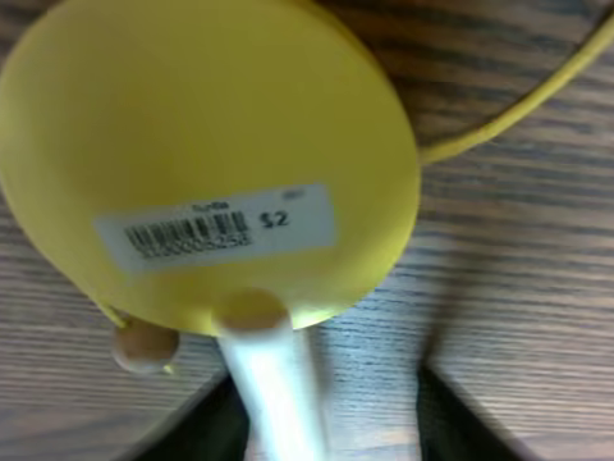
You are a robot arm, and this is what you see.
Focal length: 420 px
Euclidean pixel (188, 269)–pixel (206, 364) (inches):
1.8
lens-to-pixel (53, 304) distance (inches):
3.3
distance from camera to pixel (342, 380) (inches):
3.9
